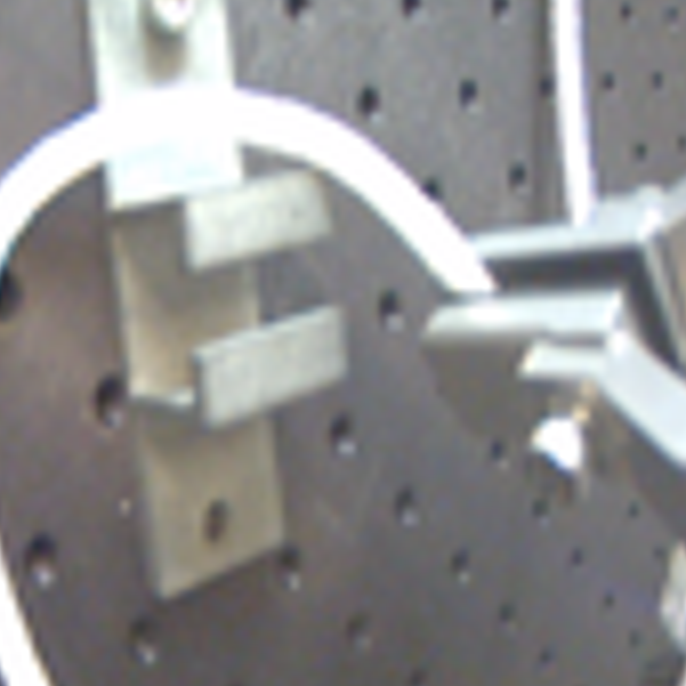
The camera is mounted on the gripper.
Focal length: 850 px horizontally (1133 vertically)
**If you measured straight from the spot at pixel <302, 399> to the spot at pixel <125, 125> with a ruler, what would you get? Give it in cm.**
Straight line: 6.5 cm.

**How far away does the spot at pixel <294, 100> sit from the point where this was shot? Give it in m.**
Its depth is about 0.174 m.

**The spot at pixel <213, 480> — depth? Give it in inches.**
That's 6.3 in.

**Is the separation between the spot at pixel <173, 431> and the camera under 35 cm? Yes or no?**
Yes.

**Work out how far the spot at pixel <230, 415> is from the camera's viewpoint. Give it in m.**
Looks like 0.131 m.

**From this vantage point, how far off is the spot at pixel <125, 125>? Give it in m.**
0.128 m or so.

